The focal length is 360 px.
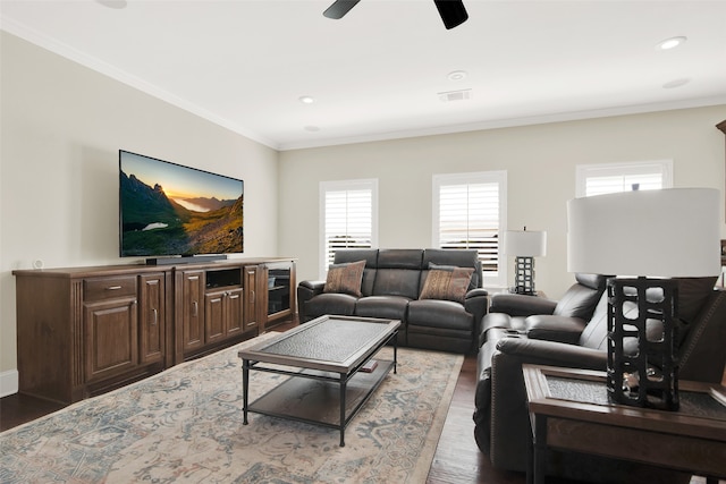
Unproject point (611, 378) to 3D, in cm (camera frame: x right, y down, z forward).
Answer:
(91, 50, 132)

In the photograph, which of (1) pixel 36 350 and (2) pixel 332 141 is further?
(2) pixel 332 141

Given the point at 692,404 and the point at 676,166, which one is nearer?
the point at 692,404

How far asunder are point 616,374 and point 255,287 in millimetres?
3763

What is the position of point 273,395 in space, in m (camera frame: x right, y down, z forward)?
(-0.59, 1.01, 2.40)

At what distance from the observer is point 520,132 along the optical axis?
471 centimetres

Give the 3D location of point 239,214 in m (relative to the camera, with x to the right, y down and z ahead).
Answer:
(-1.60, -0.35, 4.71)

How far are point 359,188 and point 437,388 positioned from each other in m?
3.42

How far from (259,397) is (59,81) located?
3.00m

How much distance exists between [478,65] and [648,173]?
8.49 feet

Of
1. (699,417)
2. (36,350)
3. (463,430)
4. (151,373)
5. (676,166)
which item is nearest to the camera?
(699,417)

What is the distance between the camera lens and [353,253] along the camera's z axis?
4.91 metres

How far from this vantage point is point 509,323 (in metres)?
2.99

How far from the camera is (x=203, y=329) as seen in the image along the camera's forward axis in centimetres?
362

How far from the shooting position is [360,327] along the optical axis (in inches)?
118

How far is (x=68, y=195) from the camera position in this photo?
3.04 metres

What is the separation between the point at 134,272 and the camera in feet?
9.68

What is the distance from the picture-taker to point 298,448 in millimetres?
1953

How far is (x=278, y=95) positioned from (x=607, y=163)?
393cm

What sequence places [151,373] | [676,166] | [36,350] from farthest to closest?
1. [676,166]
2. [151,373]
3. [36,350]

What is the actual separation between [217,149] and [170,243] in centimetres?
158

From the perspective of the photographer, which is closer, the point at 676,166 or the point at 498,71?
the point at 498,71

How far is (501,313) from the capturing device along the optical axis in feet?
11.3
